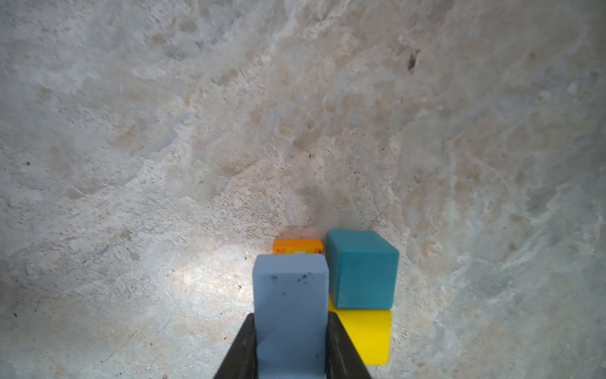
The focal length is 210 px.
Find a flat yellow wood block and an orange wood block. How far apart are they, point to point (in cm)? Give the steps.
Flat yellow wood block: pixel (366, 338), depth ~ 11.0 cm
Orange wood block: pixel (299, 245), depth ~ 11.9 cm
Difference across the image ~ 5.5 cm
Depth difference = 11.9 - 11.0 = 0.9 cm
Straight-line distance = sqrt(difference across the image**2 + depth difference**2) = sqrt(5.5**2 + 0.9**2) = 5.6 cm
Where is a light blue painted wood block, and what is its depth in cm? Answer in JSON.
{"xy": [291, 285], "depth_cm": 8.1}
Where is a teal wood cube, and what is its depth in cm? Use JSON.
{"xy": [360, 269], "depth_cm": 10.3}
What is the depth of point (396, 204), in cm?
12.8
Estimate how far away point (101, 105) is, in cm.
11.4
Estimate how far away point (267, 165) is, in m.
0.122
